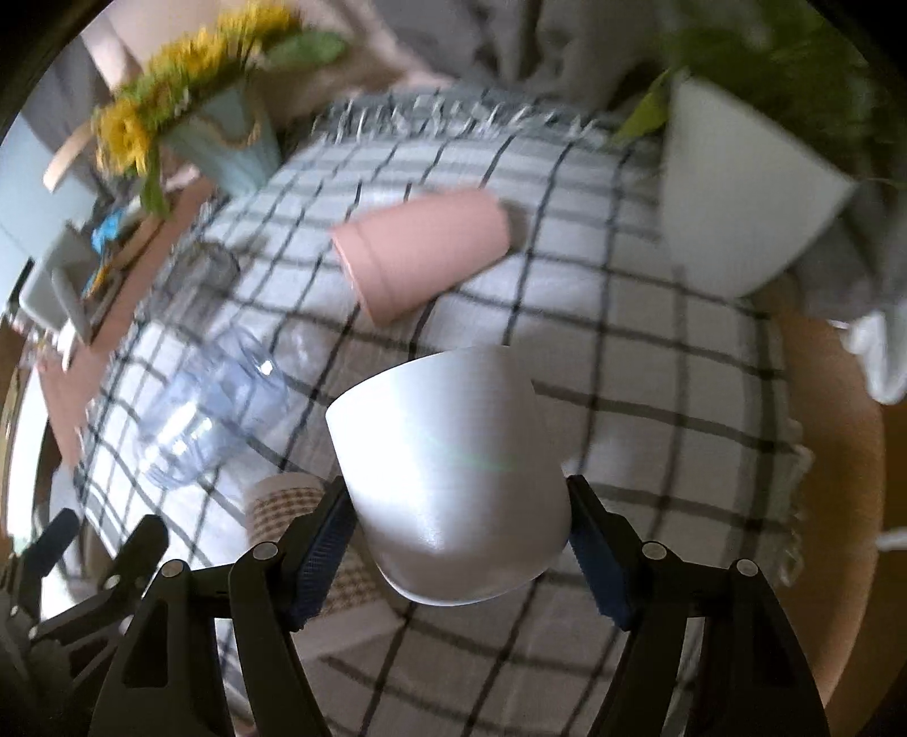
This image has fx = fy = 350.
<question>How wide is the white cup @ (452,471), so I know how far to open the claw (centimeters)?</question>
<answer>~5.7 centimeters</answer>
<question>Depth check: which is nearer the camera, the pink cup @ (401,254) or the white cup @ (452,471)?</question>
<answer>the white cup</answer>
